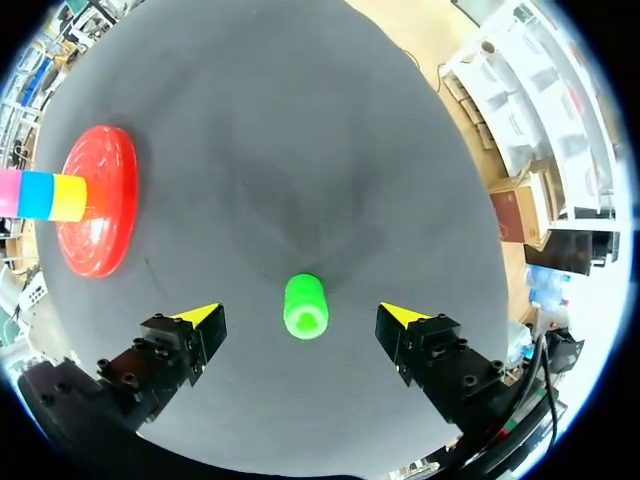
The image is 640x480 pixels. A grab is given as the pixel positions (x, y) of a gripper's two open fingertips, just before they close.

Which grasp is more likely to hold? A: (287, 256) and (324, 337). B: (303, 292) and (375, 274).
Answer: A

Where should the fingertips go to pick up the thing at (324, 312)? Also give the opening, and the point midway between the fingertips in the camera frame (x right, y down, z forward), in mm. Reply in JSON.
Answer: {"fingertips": [[271, 299], [340, 297]], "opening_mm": 47, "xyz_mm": [-1, 43, 136]}

